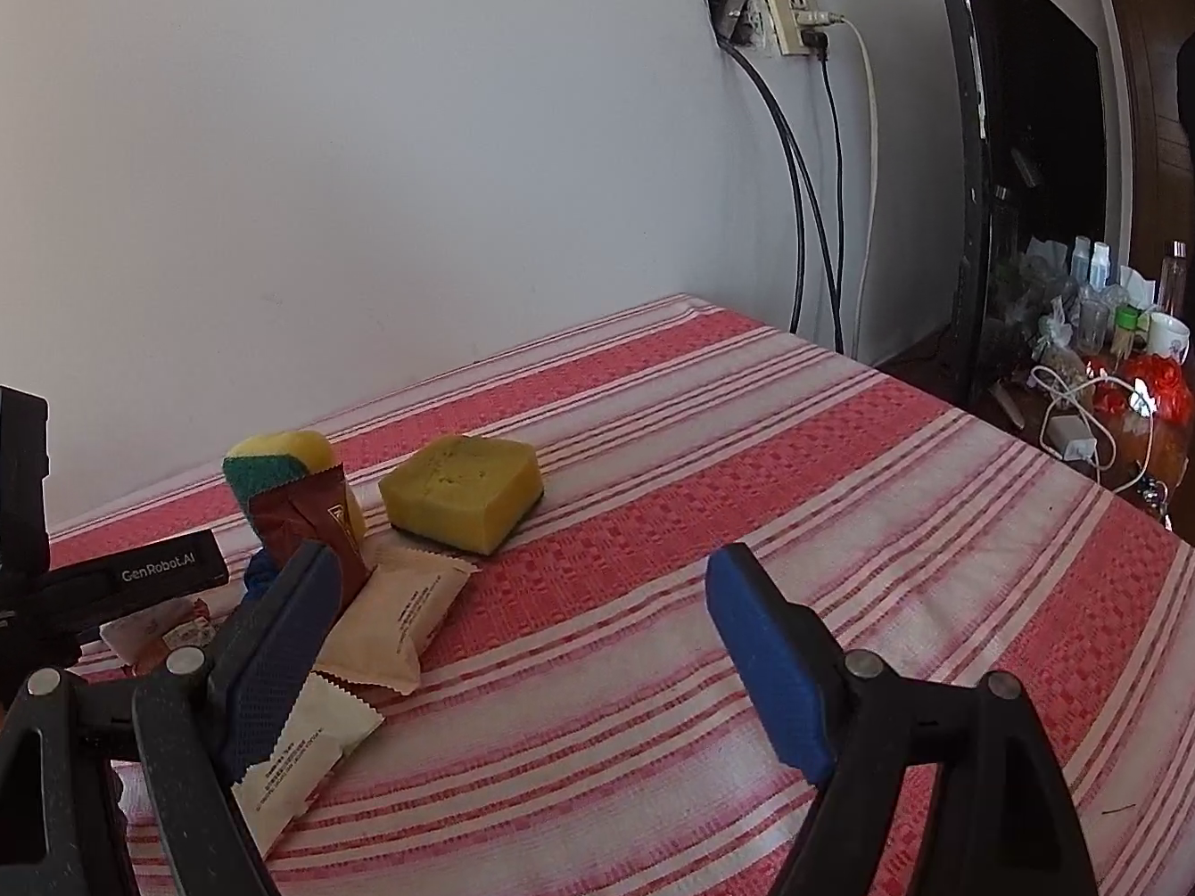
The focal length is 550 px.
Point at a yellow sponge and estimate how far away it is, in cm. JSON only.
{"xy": [463, 492], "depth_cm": 24.6}
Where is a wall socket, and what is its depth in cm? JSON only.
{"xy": [785, 1], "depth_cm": 42.7}
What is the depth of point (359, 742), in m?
0.162
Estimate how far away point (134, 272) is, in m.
0.340
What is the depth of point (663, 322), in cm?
44.4
